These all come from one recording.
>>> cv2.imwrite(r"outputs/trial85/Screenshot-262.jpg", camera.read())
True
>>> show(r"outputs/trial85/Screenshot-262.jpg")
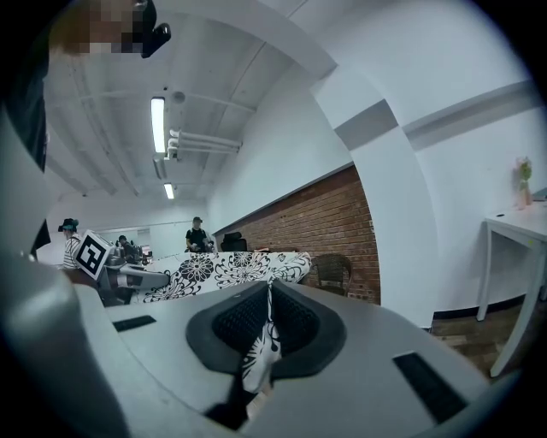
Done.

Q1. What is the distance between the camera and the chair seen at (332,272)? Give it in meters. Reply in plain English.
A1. The depth is 1.16 metres.

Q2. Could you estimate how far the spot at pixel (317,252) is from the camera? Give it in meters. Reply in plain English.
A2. 1.42 metres.

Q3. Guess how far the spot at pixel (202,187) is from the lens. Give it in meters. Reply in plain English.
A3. I'd say 4.40 metres.

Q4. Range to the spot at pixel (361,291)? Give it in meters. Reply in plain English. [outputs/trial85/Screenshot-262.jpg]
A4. Roughly 1.01 metres.

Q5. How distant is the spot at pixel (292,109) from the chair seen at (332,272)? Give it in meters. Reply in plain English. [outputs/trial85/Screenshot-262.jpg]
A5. Looks like 1.88 metres.

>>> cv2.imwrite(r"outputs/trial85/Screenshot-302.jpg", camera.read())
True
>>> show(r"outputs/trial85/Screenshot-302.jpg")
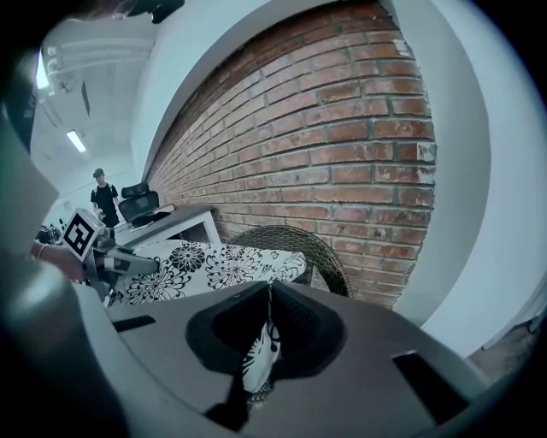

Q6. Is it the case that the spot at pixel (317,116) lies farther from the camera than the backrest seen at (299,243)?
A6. Nope.

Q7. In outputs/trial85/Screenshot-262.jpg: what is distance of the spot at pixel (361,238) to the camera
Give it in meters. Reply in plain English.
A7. The depth is 1.01 metres.

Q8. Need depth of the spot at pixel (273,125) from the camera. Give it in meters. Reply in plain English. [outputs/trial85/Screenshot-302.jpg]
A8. It's 0.39 metres away.

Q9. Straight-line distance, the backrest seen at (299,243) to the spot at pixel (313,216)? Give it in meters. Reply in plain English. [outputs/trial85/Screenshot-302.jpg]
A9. ~0.11 metres

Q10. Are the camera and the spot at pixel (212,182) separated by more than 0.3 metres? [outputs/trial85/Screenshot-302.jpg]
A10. Yep.

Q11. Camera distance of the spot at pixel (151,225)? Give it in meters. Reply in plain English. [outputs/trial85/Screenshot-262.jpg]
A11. Its depth is about 3.86 metres.

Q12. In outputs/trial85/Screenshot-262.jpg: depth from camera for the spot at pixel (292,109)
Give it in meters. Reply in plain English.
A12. About 1.25 metres from the camera.

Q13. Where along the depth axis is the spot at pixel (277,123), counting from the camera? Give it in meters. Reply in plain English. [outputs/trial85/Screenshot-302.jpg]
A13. 0.38 metres.

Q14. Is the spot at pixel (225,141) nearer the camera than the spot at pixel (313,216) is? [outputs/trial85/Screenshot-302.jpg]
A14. Nope.

